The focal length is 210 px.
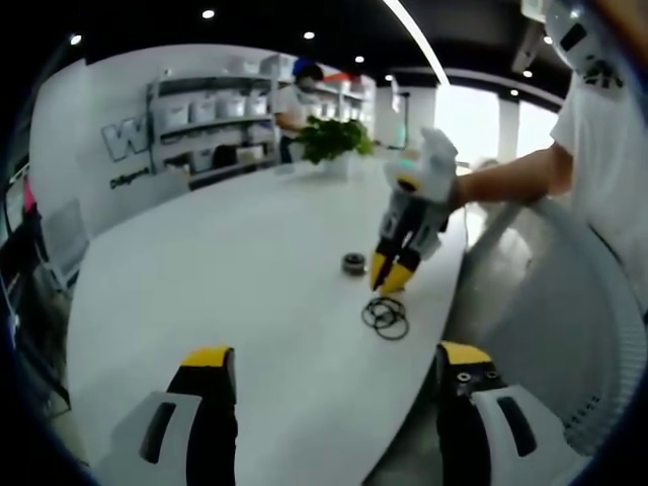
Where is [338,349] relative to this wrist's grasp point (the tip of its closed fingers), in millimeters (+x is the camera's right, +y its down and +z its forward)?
(5, 53, 106)

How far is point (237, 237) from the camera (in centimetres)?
45.9

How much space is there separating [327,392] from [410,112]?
5.696 metres

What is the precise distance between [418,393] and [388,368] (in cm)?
4.5

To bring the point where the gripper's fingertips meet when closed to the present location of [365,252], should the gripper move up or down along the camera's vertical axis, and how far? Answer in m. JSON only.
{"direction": "up", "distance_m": 0.052}

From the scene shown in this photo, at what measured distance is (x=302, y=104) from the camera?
4.575ft

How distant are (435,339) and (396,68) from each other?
17.780 feet

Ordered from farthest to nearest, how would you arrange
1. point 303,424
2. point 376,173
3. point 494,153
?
point 494,153 → point 376,173 → point 303,424

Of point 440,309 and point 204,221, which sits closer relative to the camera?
point 440,309

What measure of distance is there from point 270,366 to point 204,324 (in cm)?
11.7

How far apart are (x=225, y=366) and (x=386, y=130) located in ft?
18.189

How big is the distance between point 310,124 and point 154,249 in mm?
822

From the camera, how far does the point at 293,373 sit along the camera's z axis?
19.5 cm

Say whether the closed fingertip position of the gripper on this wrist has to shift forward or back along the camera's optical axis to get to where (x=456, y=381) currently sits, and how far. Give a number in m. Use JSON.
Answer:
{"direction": "back", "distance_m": 0.051}

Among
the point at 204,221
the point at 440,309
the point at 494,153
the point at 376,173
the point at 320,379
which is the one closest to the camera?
the point at 320,379

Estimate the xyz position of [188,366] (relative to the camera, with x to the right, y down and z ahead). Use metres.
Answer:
(-0.066, 0.054, 0.073)

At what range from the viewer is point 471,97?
3.191 meters

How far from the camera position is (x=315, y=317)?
264mm

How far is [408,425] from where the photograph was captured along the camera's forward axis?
0.143m

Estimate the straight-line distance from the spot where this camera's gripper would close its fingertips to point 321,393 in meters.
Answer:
0.101

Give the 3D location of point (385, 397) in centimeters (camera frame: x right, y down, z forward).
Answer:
(5.2, 14.3, 16.8)

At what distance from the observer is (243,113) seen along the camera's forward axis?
6.255ft

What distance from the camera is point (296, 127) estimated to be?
4.738 feet

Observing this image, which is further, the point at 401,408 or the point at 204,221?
the point at 204,221

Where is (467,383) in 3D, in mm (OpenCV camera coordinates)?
(55, 54, 62)

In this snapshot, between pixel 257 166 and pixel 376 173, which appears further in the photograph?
pixel 257 166

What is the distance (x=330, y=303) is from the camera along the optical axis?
0.285m
